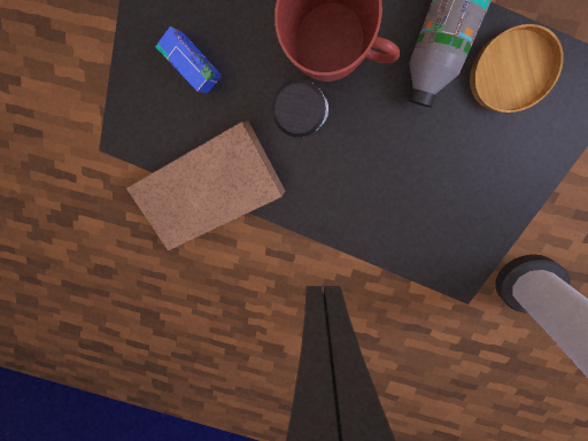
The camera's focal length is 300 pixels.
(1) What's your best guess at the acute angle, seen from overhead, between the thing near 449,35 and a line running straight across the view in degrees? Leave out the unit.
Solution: 74
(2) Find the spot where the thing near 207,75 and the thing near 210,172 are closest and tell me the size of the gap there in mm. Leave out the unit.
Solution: 59
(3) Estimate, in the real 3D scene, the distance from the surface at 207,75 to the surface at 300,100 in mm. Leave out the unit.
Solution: 165
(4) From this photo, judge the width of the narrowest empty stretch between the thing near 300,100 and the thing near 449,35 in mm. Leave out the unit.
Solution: 96
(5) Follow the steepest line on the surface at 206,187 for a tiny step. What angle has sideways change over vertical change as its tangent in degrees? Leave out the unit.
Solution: 90
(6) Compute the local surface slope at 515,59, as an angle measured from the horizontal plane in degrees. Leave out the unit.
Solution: 0
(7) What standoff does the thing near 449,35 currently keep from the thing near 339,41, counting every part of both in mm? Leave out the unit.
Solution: 24
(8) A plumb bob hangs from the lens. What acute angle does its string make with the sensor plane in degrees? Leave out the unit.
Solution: 69
